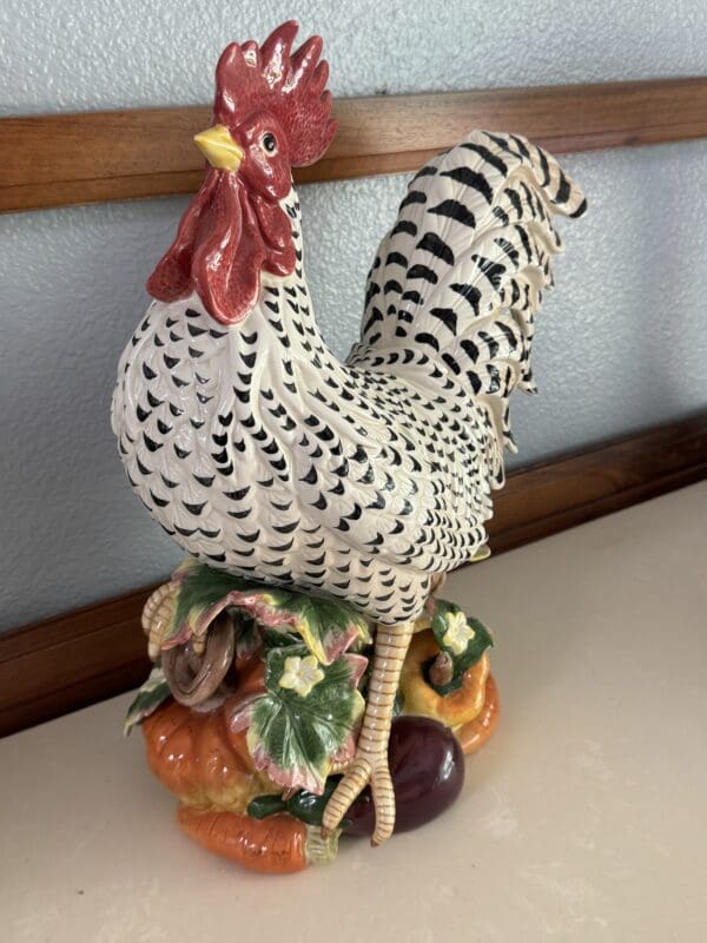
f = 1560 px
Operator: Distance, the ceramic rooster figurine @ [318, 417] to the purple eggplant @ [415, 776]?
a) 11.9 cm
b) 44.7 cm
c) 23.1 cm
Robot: c)
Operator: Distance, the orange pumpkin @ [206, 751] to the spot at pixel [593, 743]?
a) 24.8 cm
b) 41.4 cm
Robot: a)
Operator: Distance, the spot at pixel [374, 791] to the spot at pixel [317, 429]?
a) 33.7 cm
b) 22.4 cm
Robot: b)
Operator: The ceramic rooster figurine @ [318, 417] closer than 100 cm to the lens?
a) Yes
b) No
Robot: a)
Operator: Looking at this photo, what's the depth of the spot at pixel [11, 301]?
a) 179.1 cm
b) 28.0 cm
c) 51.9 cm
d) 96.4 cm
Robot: d)
